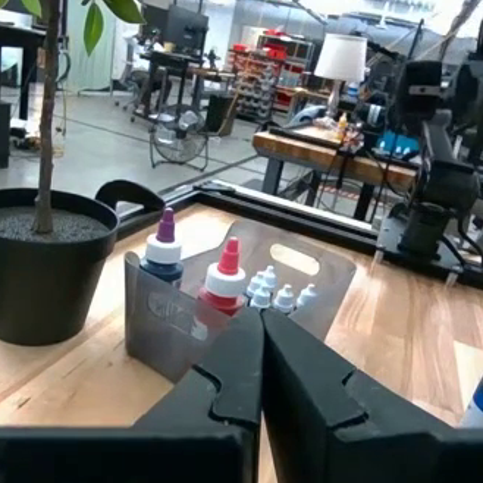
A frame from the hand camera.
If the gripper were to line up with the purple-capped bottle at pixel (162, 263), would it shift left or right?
The answer is left.
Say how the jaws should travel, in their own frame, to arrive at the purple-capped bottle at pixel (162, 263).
Move 0.056 m left, 0.075 m down and 0.235 m forward.
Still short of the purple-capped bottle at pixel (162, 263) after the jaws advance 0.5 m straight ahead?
No.
